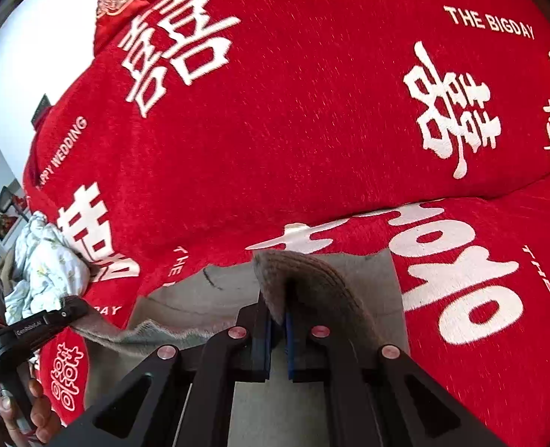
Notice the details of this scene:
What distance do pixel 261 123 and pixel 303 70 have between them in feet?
0.32

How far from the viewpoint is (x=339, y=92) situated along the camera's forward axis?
259 millimetres

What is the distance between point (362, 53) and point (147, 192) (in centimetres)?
42.2

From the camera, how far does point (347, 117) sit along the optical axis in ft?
0.87

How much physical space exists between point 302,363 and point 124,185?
0.49 meters

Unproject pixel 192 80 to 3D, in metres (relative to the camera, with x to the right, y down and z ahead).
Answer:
(-0.126, -0.220, 0.285)

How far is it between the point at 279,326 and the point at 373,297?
0.16 meters

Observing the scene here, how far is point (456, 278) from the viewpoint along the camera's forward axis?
0.20 m

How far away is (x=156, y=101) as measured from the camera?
0.31 m

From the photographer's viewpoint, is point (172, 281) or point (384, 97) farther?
point (172, 281)

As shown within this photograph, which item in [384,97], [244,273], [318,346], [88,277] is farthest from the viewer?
[88,277]

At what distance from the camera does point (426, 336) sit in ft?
0.56

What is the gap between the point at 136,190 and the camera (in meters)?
0.39

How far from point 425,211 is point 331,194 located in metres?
0.17

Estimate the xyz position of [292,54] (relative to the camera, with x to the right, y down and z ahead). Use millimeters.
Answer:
(23, -233, 253)

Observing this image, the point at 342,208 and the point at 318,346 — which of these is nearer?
the point at 318,346

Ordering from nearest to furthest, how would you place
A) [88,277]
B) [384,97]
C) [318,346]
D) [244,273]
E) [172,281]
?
[318,346] < [384,97] < [244,273] < [172,281] < [88,277]

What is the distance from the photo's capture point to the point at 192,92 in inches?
11.52

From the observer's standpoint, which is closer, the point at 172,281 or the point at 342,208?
the point at 342,208

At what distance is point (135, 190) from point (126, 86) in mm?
213

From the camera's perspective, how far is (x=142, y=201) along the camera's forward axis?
15.15 inches

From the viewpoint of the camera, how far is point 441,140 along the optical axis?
24.4 cm

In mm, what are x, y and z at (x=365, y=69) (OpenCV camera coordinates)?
(122, -210, 241)
